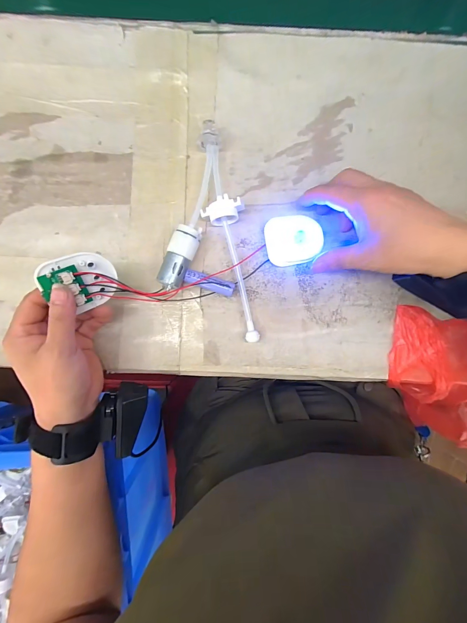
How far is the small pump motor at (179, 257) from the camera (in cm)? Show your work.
Edge pixels: (190, 226), (166, 290)
Physical span ≈ 6.6 cm
Apparent span = √((190 - 166)² + (290 - 226)²) = 68 px
Focal length ≈ 290 px
Depth = focal length · physical span / apparent span = 290 · 6.6 / 68 = 28.1 cm
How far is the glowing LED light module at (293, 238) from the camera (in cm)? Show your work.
Edge pixels: (264, 240), (324, 240)
Physical span ≈ 5.9 cm
Apparent span = 324 - 264 = 60 px
Depth = focal length · physical span / apparent span = 290 · 5.9 / 60 = 28.5 cm
